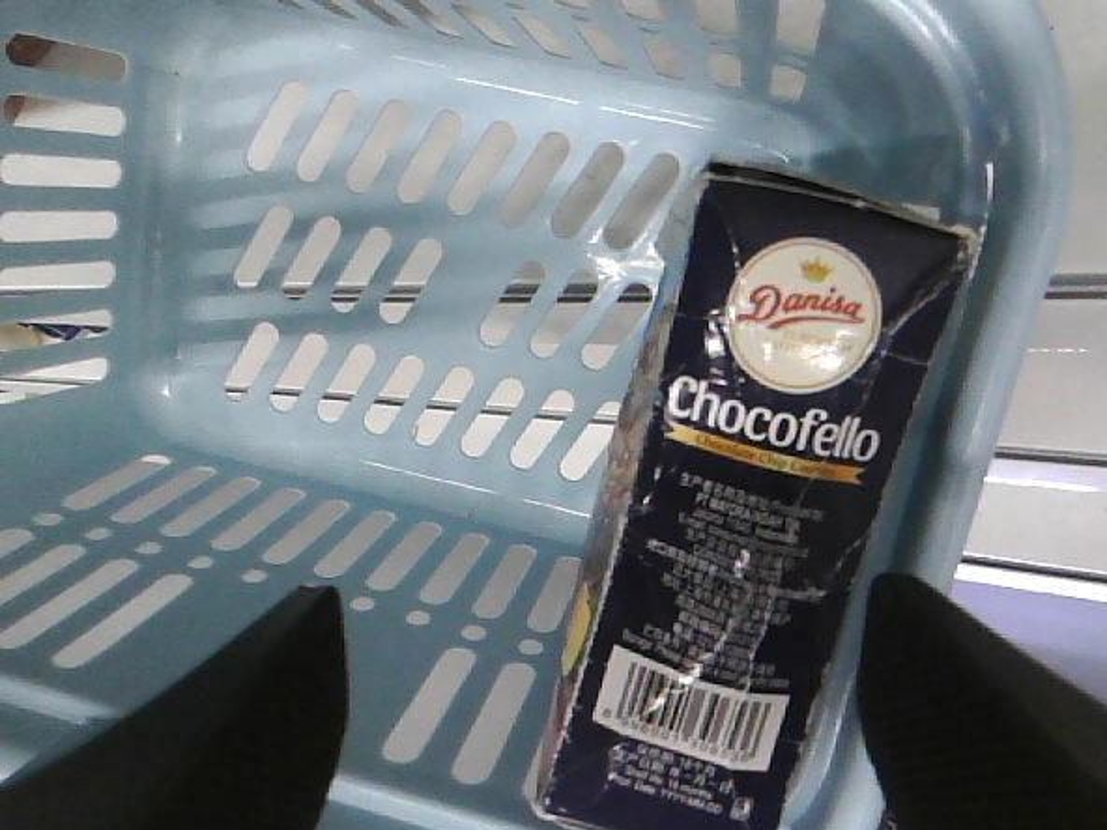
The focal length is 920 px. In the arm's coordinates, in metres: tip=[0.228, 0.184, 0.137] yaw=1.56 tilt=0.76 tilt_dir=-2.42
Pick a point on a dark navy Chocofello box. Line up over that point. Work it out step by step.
Dark navy Chocofello box: pixel (767, 543)
Where the gripper would land: (685, 640)
Error right in the picture ≈ 0.014 m
Error up in the picture ≈ 0.015 m
Picture right, in the arm's axes = (cos(yaw), sin(yaw)) = (cos(1.56), sin(1.56)) = (0.011, 1.000)
Picture up, in the arm's axes = (-sin(yaw), cos(yaw)) = (-1.000, 0.011)
Move = error right · picture right + error up · picture up = 0.014 · (0.011, 1.000) + 0.015 · (-1.000, 0.011) = (-0.015, 0.014) m
Goal = tip + move = (0.228, 0.184) + (-0.015, 0.014) = (0.213, 0.198) m
Length of the move = √((-0.015)² + 0.014²) = 0.021 m
Lined up already (within 0.02 m)? 0.021 ≥ 0.02, so no
